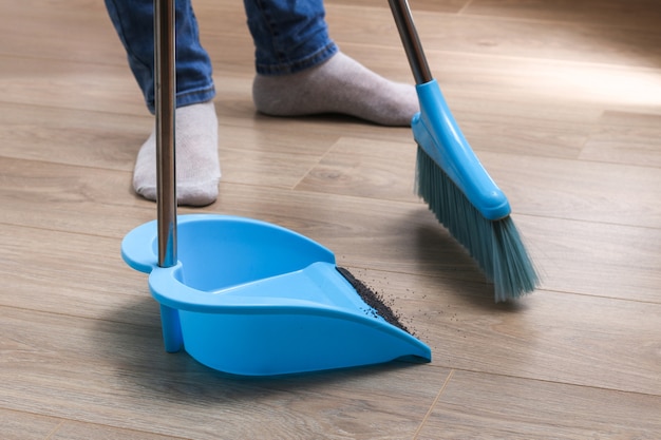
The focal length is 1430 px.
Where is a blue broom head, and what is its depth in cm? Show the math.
Position in the image: (469, 198)
Edge pixels: (418, 87), (520, 295)
Size in pixels = sqrt((520 - 418)**2 + (295 - 87)**2) = 232 px
Real size ~ 25.6 cm
Distance = focal length * real size / size in pixels = 1430 * 25.6 / 232 = 157.8 cm
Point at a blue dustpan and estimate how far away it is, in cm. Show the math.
Position in the image: (261, 301)
Edge pixels: (121, 250), (430, 358)
Size in pixels = sqrt((430 - 121)**2 + (358 - 250)**2) = 327 px
Real size ~ 32.0 cm
Distance = focal length * real size / size in pixels = 1430 * 32.0 / 327 = 139.9 cm
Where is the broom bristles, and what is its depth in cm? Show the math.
Position in the image: (478, 231)
Edge pixels: (417, 155), (531, 290)
Size in pixels = sqrt((531 - 417)**2 + (290 - 155)**2) = 177 px
Real size ~ 19.1 cm
Distance = focal length * real size / size in pixels = 1430 * 19.1 / 177 = 154.3 cm
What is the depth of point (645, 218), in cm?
171.2
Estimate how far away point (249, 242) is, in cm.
151.5
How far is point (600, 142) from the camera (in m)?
1.969
